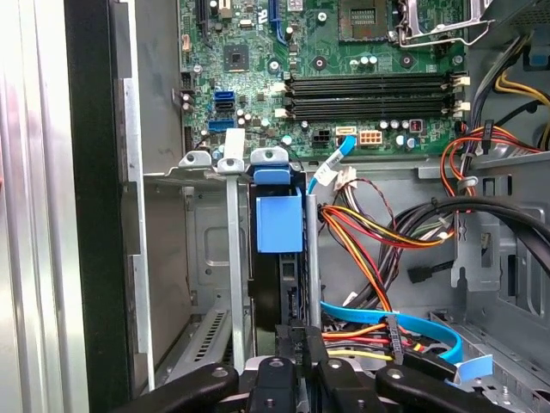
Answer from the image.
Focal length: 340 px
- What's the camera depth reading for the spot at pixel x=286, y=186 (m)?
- Around 0.162m.
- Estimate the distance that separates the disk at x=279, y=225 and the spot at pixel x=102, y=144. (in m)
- I'd say 0.084m.
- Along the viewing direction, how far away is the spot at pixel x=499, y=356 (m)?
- Roughly 0.241m.
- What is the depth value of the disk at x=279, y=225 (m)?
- The disk at x=279, y=225 sits about 0.159m away.
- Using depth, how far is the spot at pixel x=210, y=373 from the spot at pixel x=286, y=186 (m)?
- Roughly 0.089m.
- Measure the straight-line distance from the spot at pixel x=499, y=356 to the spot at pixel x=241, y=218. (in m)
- ~0.218m
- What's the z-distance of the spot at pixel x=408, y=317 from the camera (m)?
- Its depth is about 0.190m.
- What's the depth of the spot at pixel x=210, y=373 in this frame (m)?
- I'd say 0.102m.
